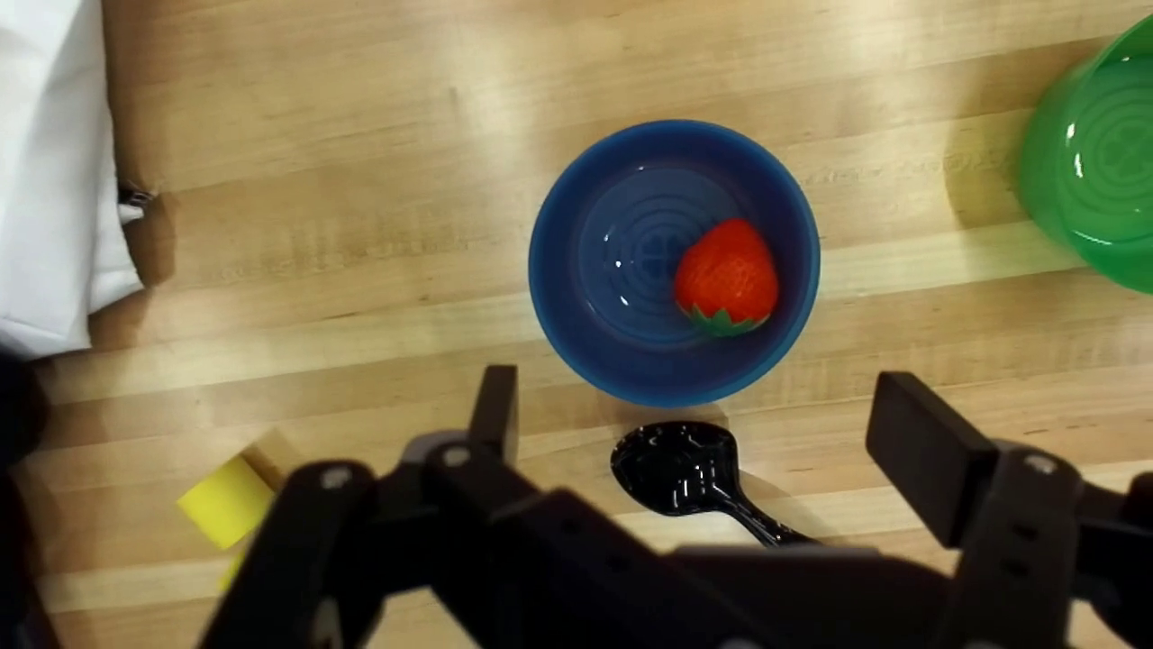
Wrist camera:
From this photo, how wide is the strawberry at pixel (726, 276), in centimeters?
4.3 cm
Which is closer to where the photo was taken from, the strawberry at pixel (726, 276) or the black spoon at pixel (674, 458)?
the strawberry
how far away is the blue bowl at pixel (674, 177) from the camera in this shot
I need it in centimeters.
30.0 cm
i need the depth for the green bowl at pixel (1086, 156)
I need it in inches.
12.0 in
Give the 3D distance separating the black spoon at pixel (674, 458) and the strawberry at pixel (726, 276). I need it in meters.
0.103 m
